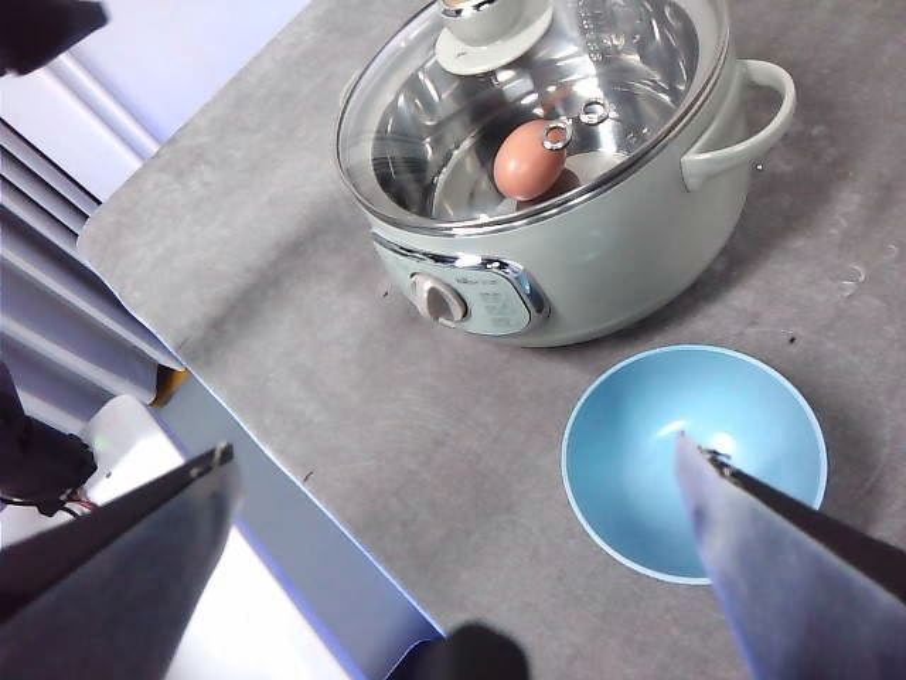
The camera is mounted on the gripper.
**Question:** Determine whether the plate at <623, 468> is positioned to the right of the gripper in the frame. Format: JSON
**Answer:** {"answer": true}

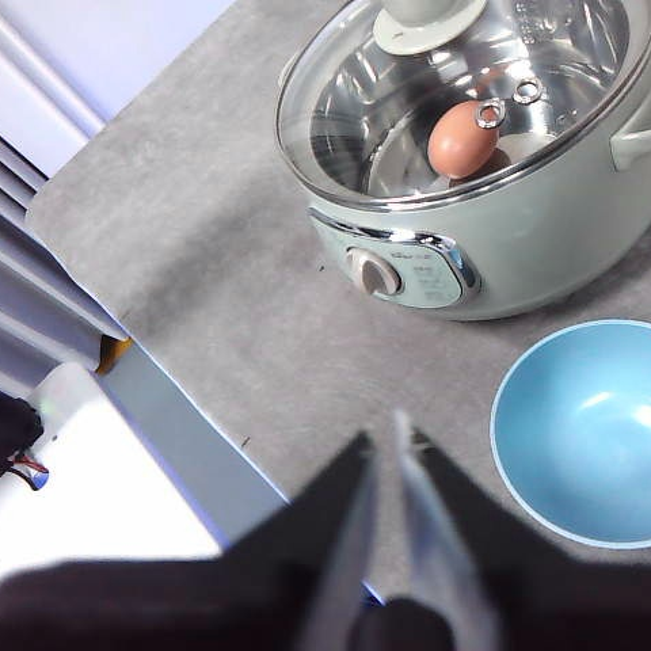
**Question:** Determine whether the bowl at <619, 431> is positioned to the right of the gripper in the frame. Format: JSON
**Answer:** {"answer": true}

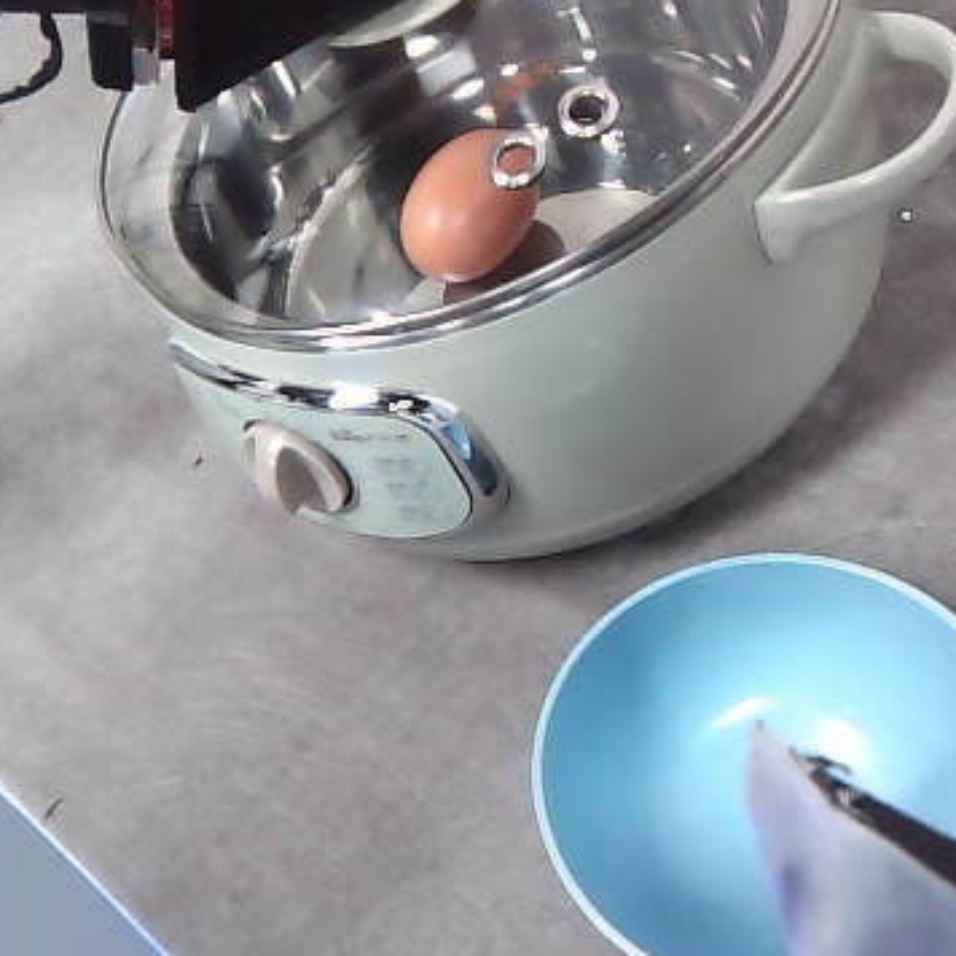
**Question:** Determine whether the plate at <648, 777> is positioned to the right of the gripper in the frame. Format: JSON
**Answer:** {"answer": true}

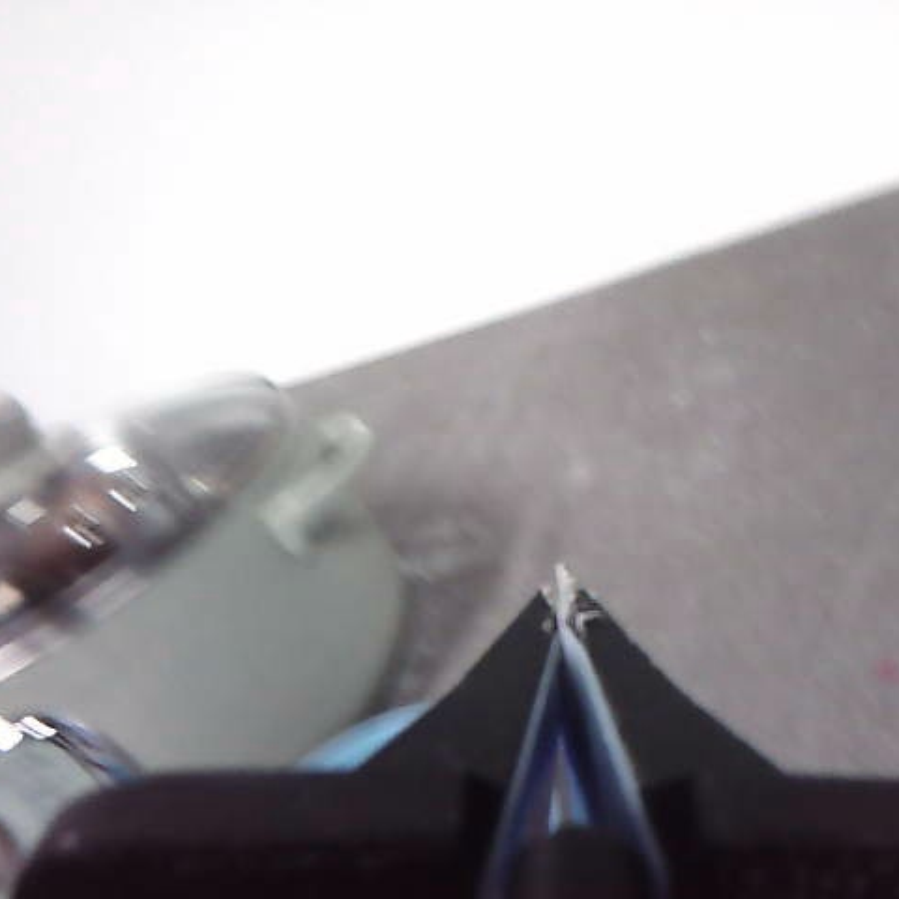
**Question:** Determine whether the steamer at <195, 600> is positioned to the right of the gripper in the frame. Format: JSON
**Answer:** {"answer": false}

